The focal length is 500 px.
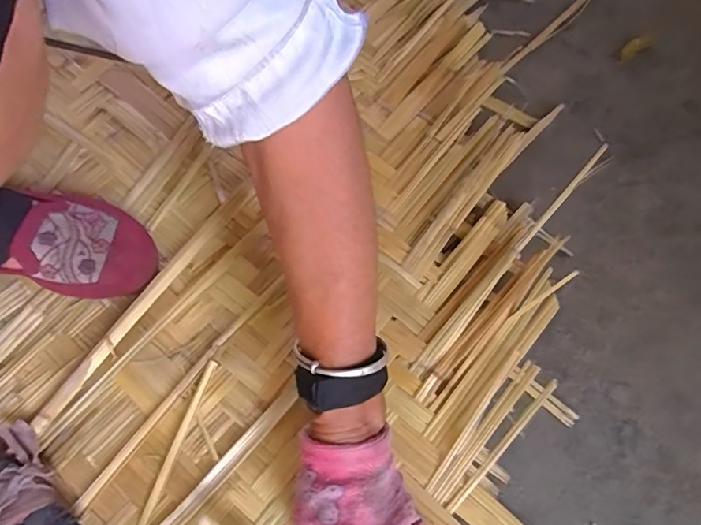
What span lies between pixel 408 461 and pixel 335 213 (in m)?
0.21

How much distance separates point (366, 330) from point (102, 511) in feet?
0.82

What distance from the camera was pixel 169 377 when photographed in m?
0.40

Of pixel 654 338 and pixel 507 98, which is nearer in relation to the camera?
pixel 654 338

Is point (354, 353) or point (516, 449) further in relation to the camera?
point (516, 449)

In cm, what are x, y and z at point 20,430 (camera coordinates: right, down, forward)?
(-25.4, 12.9, 37.1)

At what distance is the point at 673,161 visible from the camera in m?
0.53

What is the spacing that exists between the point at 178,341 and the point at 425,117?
0.33 m

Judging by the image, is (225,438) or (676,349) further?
(676,349)

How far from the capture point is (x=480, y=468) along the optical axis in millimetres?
372

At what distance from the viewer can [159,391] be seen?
0.40 m

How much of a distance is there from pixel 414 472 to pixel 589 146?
37.8 centimetres

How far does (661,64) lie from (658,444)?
0.42 meters

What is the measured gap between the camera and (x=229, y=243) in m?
0.48

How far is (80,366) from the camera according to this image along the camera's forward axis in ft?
1.31

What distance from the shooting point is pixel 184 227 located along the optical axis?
19.08 inches

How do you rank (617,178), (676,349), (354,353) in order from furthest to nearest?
1. (617,178)
2. (676,349)
3. (354,353)

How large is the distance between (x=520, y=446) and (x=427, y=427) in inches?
3.15

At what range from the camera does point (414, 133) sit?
0.53 metres

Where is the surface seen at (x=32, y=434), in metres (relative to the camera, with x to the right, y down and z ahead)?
(-0.245, 0.133, 0.373)

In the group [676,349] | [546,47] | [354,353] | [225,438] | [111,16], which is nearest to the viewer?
[111,16]

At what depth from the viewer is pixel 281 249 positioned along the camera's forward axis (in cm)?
28.4

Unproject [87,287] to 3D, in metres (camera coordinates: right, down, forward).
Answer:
(-0.227, 0.022, 0.427)
